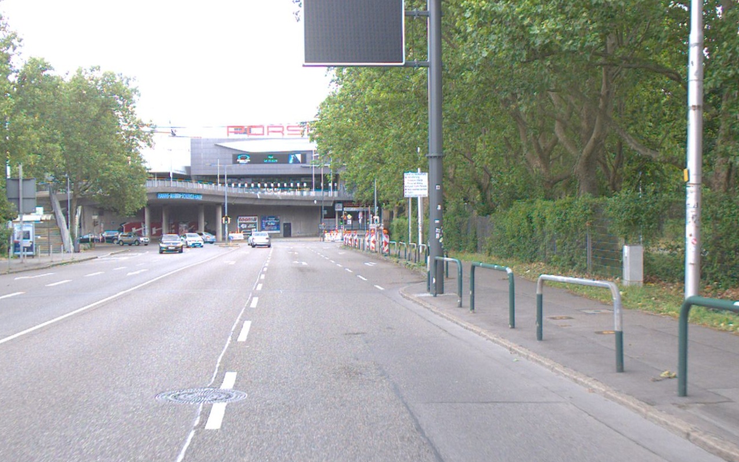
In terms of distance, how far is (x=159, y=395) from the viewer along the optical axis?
29.0ft

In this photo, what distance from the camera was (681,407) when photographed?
8.00 metres

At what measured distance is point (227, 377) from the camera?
9967 millimetres

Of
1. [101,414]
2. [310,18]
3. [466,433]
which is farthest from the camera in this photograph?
[310,18]

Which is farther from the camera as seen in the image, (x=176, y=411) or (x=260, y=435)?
(x=176, y=411)

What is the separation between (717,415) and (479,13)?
39.1ft

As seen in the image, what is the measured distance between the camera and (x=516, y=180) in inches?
1673

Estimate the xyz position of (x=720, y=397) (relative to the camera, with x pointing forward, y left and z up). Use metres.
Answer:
(8.33, -3.09, -1.40)

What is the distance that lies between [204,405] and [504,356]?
4.92 m

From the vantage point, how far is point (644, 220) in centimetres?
2329

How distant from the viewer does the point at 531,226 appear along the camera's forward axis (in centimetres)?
3534

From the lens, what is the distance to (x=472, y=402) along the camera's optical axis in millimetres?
8708

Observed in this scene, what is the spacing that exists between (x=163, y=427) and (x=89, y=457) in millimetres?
1028

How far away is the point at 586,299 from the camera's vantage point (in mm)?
19648

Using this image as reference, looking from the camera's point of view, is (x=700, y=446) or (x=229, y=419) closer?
(x=700, y=446)

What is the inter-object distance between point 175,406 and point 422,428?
2220 millimetres

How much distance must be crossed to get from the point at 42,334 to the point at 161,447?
8581 mm

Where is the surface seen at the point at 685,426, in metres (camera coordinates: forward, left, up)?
(7.32, -2.45, -1.45)

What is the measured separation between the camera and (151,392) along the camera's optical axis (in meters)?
8.98

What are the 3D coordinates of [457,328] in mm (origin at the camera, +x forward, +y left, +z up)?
(15432, -1449, -1529)

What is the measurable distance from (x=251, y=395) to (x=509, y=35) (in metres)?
11.2

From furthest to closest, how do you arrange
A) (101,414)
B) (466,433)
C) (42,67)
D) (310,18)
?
(42,67), (310,18), (101,414), (466,433)
